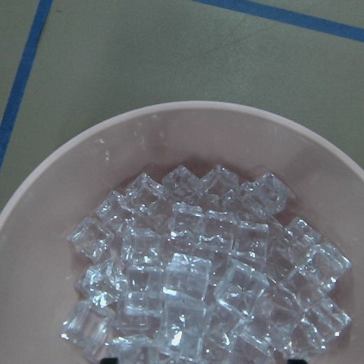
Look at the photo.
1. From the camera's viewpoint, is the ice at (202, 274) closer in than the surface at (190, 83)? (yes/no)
yes
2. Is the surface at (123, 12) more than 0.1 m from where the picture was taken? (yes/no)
yes
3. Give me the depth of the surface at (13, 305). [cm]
17.6 cm
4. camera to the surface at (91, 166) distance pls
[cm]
18.1 cm
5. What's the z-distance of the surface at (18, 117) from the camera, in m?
0.256 m
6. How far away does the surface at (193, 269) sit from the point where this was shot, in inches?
8.0 in
